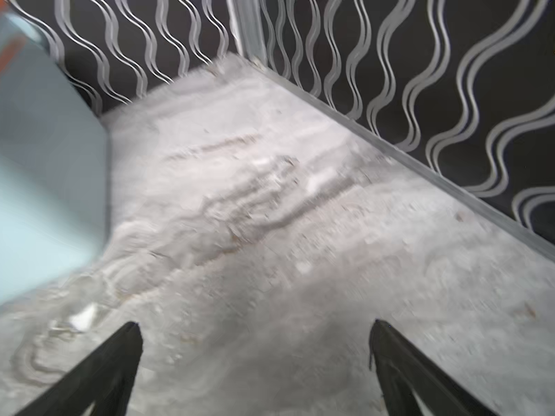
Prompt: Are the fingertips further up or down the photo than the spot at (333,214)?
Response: The fingertips are further down in the photo.

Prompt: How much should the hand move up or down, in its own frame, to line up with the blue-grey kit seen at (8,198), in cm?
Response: Move 2.4 cm up.

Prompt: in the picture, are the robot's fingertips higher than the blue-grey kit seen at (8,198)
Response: No.

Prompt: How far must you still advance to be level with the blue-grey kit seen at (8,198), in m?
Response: 0.071 m from the fingertips.

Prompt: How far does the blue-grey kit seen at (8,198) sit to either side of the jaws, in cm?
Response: Looks like 16.2 cm left.

